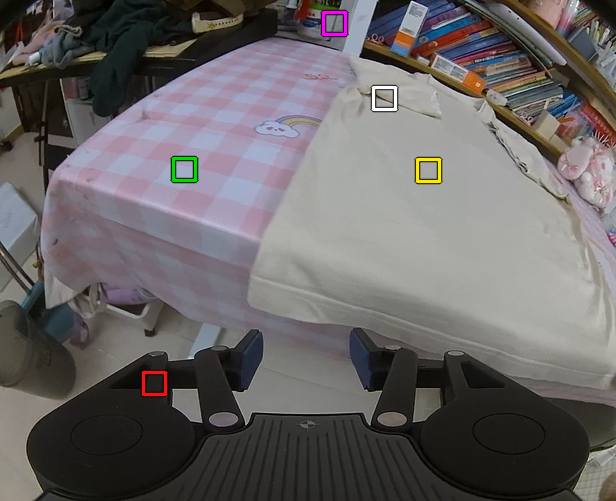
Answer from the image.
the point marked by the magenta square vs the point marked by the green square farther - the point marked by the magenta square
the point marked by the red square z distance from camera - 71 mm
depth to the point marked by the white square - 364 mm
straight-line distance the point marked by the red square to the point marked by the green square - 173 mm
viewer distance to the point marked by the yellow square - 269 mm
